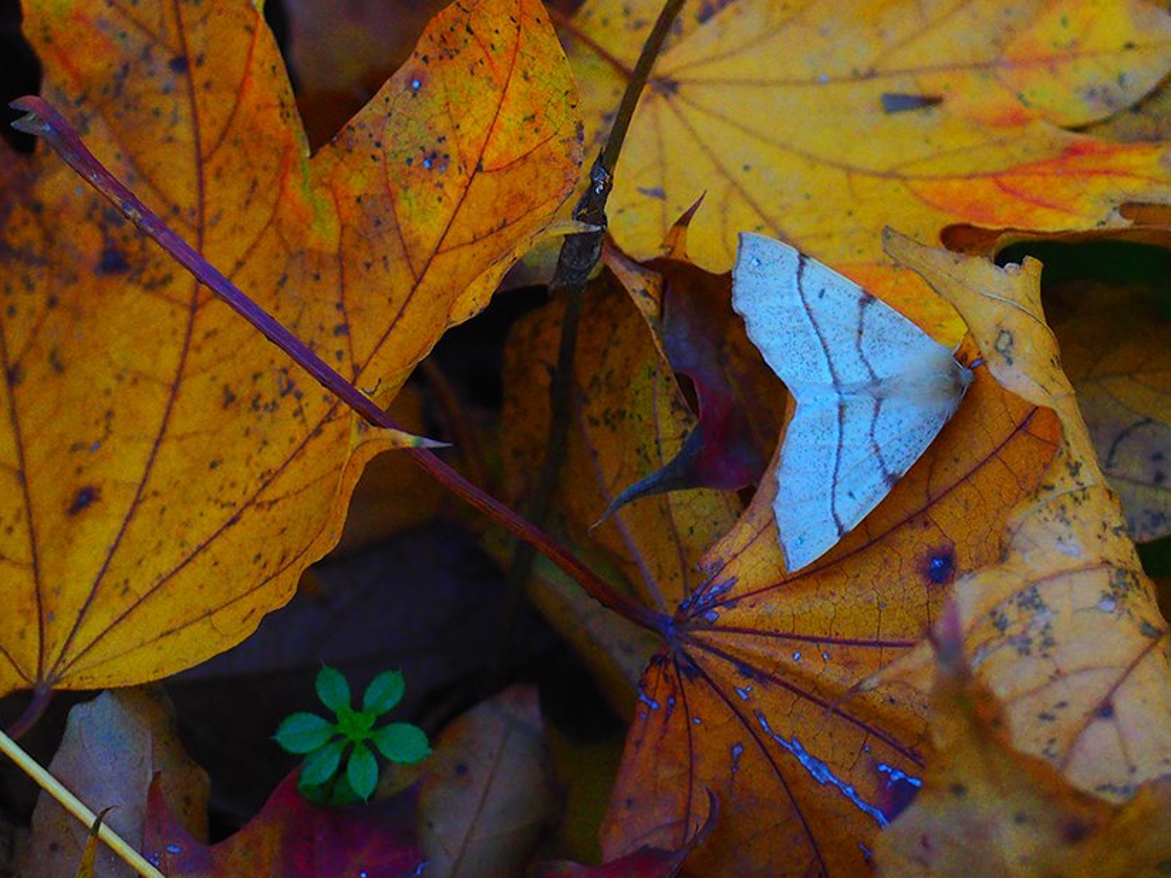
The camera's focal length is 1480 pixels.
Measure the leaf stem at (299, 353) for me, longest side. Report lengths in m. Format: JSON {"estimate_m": 0.083}
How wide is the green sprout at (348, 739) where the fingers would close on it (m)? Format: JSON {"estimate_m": 0.015}
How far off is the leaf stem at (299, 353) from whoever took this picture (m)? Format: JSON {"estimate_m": 0.148}
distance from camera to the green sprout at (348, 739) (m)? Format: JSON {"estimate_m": 0.165}
